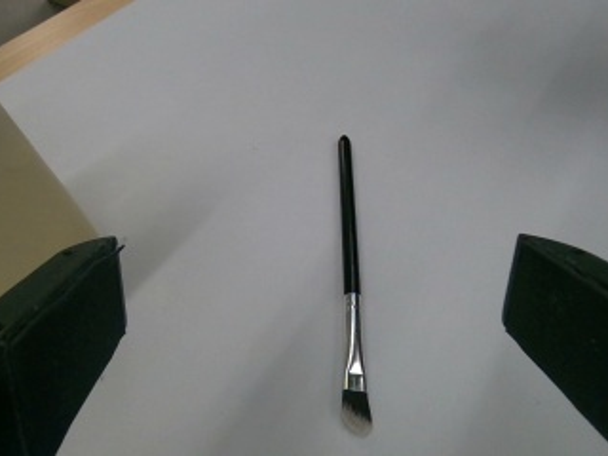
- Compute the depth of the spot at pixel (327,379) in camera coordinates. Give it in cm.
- The depth is 16.8 centimetres.
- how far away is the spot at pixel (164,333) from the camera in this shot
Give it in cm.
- Around 18.0 centimetres.
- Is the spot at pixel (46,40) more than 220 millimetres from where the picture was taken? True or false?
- true
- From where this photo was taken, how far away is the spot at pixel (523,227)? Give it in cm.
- 20.9 centimetres, roughly.
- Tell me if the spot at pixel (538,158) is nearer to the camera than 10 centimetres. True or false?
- false
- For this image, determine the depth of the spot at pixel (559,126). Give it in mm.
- About 248 millimetres.
